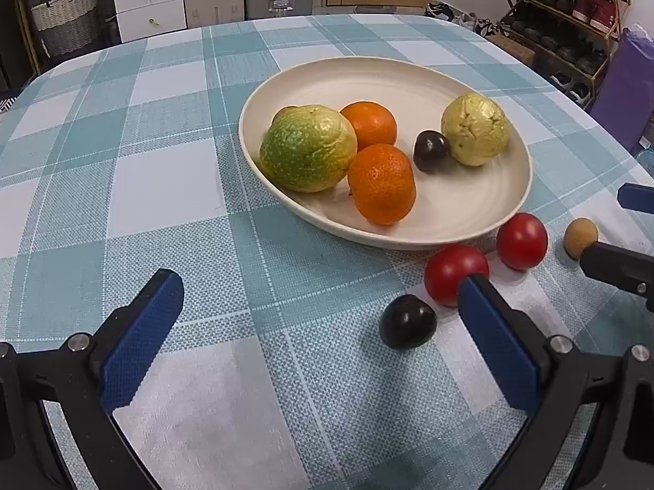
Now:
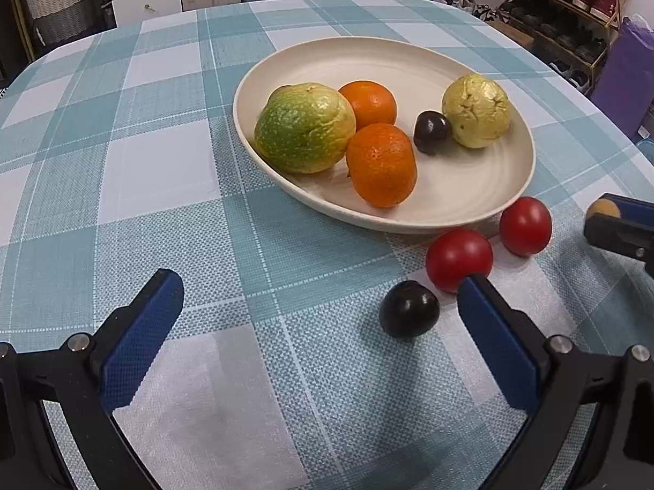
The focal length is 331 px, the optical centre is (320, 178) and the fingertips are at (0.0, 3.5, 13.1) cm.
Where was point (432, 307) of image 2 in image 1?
[429, 320]
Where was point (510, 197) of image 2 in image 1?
[506, 213]
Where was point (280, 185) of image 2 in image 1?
[283, 203]
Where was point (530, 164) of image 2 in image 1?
[527, 180]
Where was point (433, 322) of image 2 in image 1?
[431, 334]
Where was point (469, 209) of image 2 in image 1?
[467, 225]
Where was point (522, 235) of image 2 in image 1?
[519, 250]
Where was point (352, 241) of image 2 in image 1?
[353, 257]
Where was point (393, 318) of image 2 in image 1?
[392, 331]
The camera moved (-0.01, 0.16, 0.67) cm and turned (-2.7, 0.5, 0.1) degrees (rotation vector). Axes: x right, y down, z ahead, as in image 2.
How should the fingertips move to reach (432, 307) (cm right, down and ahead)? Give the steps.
In image 1: (429, 320)
Lens distortion: too large to triangulate
Depth ≈ 11.5 cm
Right of the camera ≈ 4.3 cm
Down from the camera ≈ 5.0 cm
From the fingertips = (right, down, depth) - fingertips = (4.3, 5.0, 11.5) - (0.0, 3.5, 13.1) = (4.3, 1.5, -1.6) cm
Would closing now pinch that exact spot? maybe
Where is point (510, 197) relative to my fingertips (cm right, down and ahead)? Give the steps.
In image 1: (506, 213)
Lens distortion: too large to triangulate
Depth ≈ 15.3 cm
Right of the camera ≈ 10.0 cm
Down from the camera ≈ 1.0 cm
From the fingertips = (right, down, depth) - fingertips = (10.0, 1.0, 15.3) - (0.0, 3.5, 13.1) = (10.0, -2.5, 2.2) cm
Would closing now pinch that exact spot? no
